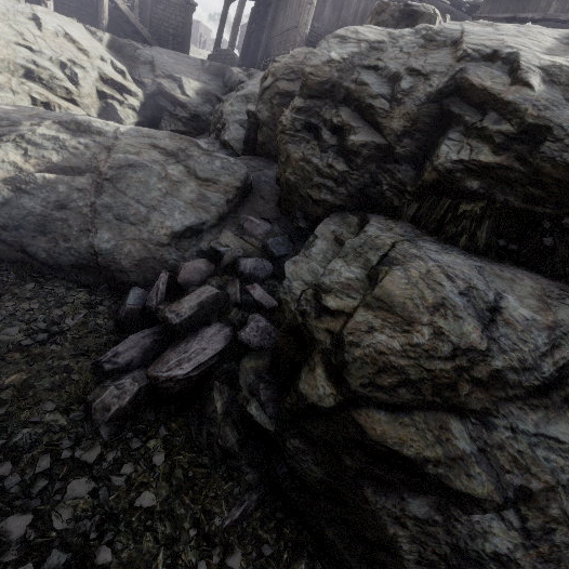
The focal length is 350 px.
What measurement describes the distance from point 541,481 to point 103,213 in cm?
782

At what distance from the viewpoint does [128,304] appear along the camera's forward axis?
19.3 ft

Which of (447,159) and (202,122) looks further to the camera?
(202,122)

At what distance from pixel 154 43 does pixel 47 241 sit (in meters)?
16.7

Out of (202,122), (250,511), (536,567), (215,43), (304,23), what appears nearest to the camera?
(536,567)

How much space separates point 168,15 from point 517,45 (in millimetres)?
21580

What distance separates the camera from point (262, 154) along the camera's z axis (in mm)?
9790

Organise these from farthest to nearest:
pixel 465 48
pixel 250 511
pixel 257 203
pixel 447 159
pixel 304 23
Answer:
1. pixel 304 23
2. pixel 257 203
3. pixel 465 48
4. pixel 447 159
5. pixel 250 511

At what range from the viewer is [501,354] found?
142 inches

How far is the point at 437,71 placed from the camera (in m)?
5.38

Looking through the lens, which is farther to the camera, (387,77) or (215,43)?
(215,43)

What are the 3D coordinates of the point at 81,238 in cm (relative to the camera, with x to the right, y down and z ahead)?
(-413, -95, 677)

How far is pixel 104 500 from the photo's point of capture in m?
3.67

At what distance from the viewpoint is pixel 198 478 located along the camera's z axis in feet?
13.7

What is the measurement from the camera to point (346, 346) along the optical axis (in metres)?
3.65

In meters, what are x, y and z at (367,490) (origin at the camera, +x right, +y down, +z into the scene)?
(0.82, 2.06, 3.60)

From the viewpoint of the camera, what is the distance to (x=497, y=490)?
3332 mm

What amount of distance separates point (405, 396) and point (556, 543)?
1.60m

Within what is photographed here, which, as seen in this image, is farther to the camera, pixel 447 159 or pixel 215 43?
pixel 215 43

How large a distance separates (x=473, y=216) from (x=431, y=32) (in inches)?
144

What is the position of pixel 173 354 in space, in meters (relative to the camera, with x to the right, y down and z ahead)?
(-1.59, 0.98, 4.87)

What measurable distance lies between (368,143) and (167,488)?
18.8 feet

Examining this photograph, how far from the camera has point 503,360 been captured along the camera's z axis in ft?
11.7
